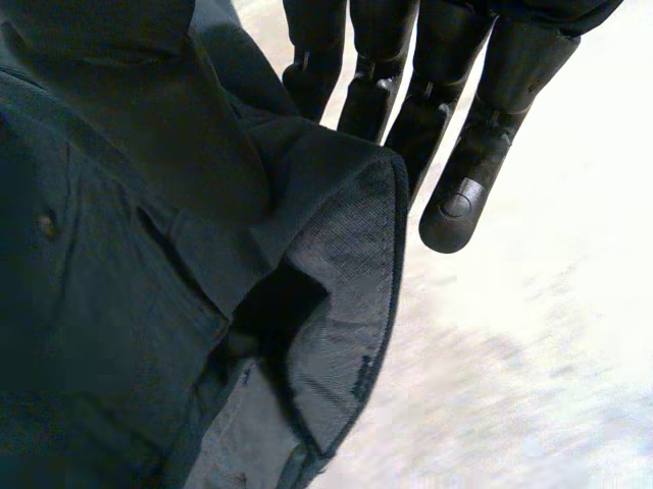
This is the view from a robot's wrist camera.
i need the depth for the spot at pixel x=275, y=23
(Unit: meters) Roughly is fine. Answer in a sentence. Relative to the camera, the spot at pixel x=275, y=23 sits at a depth of 0.78m.
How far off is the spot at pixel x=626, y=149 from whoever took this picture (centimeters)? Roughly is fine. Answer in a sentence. Measured from the camera, the spot at pixel x=626, y=149 is 61cm away.
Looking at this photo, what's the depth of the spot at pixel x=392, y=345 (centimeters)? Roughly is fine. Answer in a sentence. The spot at pixel x=392, y=345 appears at a camera distance of 56cm.
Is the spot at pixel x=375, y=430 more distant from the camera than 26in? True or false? False
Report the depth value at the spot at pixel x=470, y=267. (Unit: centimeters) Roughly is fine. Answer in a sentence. The camera is separated from the spot at pixel x=470, y=267 by 58cm.
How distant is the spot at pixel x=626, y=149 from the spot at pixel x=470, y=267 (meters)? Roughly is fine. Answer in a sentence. A string stretched from the spot at pixel x=470, y=267 to the spot at pixel x=626, y=149 would measure 0.31m.
